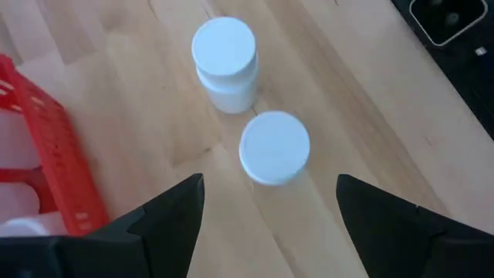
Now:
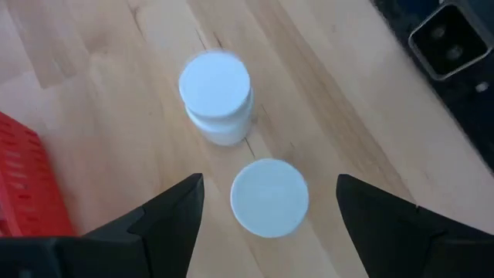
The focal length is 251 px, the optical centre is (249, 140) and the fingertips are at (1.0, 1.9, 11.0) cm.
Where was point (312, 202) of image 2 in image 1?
[313, 157]
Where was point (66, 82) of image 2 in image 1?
[87, 58]
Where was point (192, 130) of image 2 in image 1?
[203, 100]
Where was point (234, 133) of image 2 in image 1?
[241, 97]
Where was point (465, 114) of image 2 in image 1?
[464, 79]
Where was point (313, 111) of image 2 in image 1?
[315, 79]
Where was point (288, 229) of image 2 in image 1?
[288, 175]
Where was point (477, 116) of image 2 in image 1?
[475, 81]
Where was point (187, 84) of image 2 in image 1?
[199, 45]
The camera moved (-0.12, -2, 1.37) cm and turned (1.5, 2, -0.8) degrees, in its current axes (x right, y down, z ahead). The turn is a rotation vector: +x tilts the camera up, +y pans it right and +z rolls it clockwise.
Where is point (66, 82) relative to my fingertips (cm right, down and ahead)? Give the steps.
Same point in image 1: (87, 58)
Lens distortion: small
With the camera's turn undone = (87, 58) rotated by (-1.5, -2, 0.8) degrees = (77, 61)
Parallax in y = 61 - 82 = -21 px
Pixels from centre = 61 - 140 = -79 px
Depth = (focal length * move down - pixels from centre * move ahead) / parallax = (251 * (-2) - (-79) * 1.37) / (-21) = (-502 - (-108.23)) / (-21) = -393.77 / (-21) = 18.8 cm
Right of the camera: about -13.9 cm
Down from the camera: about -4.5 cm
Offset = (right, down, depth) - fingertips = (-13.9, -4.5, 18.8) - (1.0, 1.9, 11.0) = (-14.9, -6.4, 7.8) cm
Between the fingers? no
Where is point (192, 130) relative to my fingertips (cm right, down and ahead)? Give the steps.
Same point in image 1: (203, 100)
Lens distortion: small
With the camera's turn undone = (203, 100) rotated by (-1.5, -2, 0.8) degrees = (195, 106)
Parallax in y = 106 - 130 = -24 px
Pixels from centre = 106 - 140 = -34 px
Depth = (focal length * move down - pixels from centre * move ahead) / parallax = (251 * (-2) - (-34) * 1.37) / (-24) = (-502 - (-46.58)) / (-24) = -455.42 / (-24) = 19.0 cm
Right of the camera = (x - centre x) * depth / focal length = (192 - 249) * 19.0 / 251 = -4.3 cm
Down from the camera = (y - centre y) * depth / focal length = (130 - 140) * 19.0 / 251 = -0.8 cm
Offset = (right, down, depth) - fingertips = (-4.3, -0.8, 19.0) - (1.0, 1.9, 11.0) = (-5.3, -2.7, 8.0) cm
Between the fingers? no
